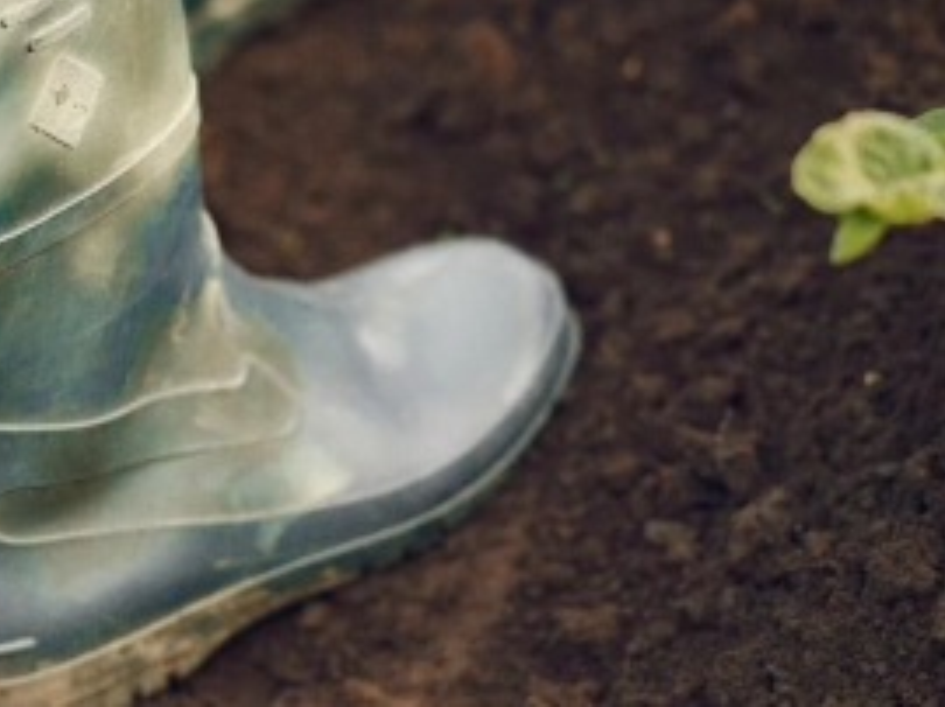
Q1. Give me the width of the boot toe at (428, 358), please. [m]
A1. 0.11 metres

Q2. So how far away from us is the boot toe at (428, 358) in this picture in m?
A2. 1.23 metres

